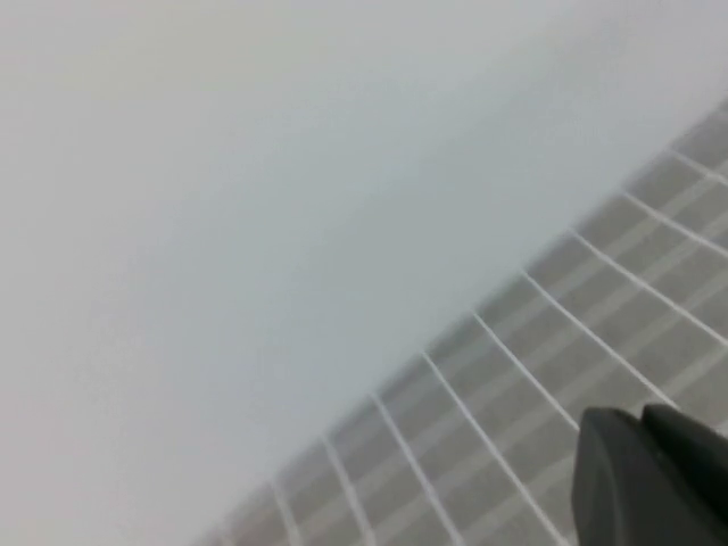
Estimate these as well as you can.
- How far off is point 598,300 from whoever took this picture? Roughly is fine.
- Approximately 17 in.
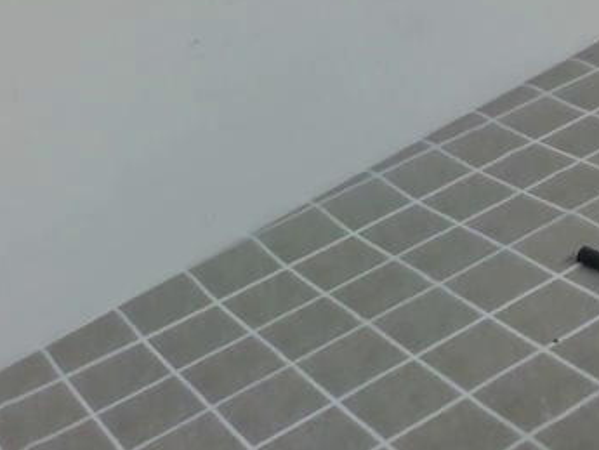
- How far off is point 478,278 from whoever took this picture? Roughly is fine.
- Approximately 21 in.
